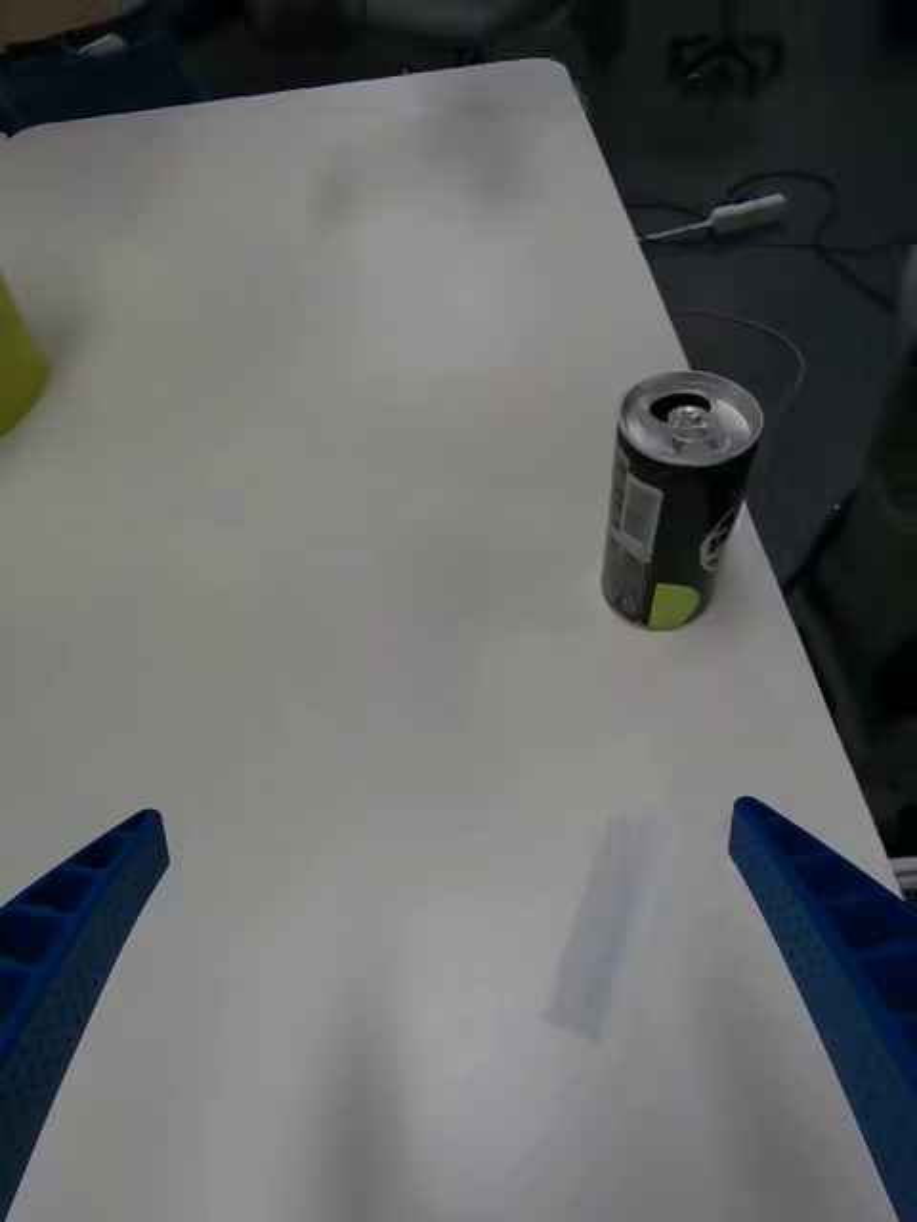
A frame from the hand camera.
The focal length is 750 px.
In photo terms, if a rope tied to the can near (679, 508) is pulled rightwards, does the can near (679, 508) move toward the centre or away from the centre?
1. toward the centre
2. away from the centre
2
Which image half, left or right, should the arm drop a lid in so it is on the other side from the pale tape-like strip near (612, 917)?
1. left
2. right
1
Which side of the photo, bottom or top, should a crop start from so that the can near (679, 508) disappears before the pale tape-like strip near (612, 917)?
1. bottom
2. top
2
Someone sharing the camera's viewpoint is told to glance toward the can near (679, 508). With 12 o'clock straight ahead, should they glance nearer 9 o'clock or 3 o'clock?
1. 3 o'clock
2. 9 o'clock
1
